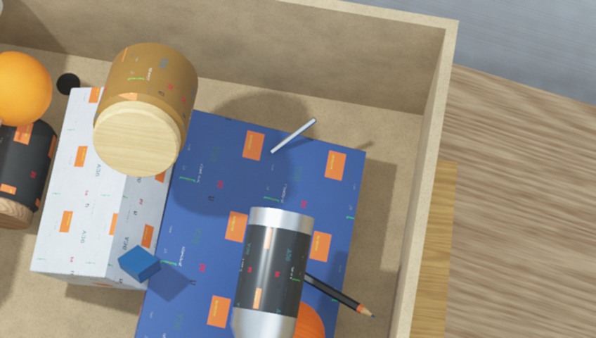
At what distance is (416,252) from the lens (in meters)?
1.018

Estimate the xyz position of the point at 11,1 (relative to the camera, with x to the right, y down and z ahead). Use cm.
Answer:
(-28.1, -16.5, 120.1)

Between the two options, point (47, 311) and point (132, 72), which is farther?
point (47, 311)

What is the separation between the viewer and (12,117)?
115.6 cm

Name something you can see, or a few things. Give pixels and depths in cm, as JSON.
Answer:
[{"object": "jar", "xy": [145, 110], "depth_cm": 102.1}]

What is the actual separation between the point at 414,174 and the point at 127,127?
33.8cm

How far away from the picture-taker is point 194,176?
1177 mm

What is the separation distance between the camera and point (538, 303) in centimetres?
122.9

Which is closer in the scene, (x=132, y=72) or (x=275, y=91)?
(x=132, y=72)

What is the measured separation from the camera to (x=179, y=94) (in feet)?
3.472

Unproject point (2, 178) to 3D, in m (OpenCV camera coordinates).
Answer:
(-0.286, 0.009, 1.184)

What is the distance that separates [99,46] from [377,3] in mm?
432

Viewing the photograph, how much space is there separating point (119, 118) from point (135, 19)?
0.193m

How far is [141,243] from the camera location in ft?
3.744

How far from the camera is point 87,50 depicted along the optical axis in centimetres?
128.8

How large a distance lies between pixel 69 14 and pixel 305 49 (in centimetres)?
23.7

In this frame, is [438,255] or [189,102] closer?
[189,102]

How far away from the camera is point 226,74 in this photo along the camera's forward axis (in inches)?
50.44
